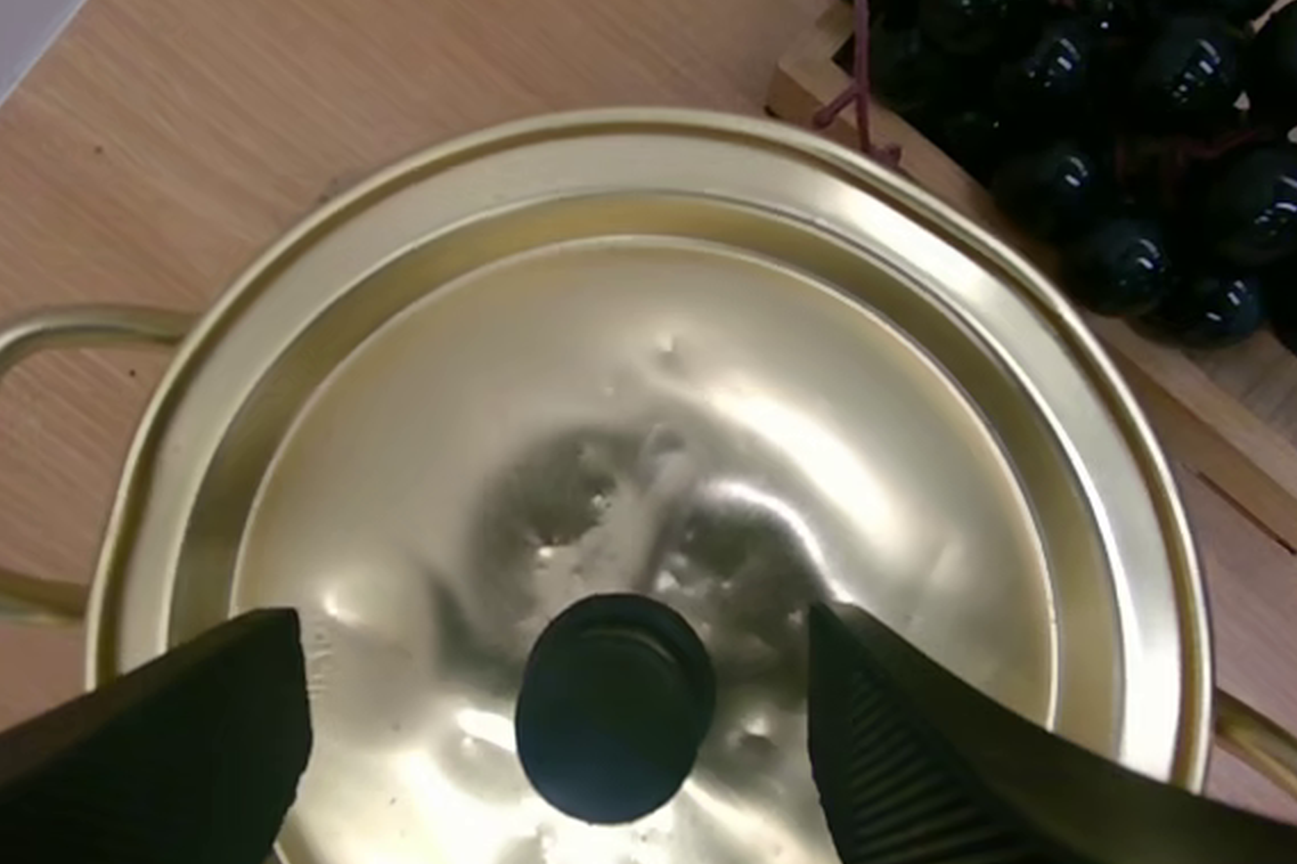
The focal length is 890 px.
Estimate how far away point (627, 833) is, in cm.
13.4
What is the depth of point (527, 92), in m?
0.21
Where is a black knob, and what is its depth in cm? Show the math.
Pixel: (614, 710)
Endpoints: (524, 668), (700, 745)
Size in pixels = √((700 - 524)² + (745 - 668)²) = 192 px
Real size ≈ 2.4 cm
Depth = focal length × real size / size in pixels = 890 × 2.4 / 192 = 11.1 cm
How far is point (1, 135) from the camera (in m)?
0.22
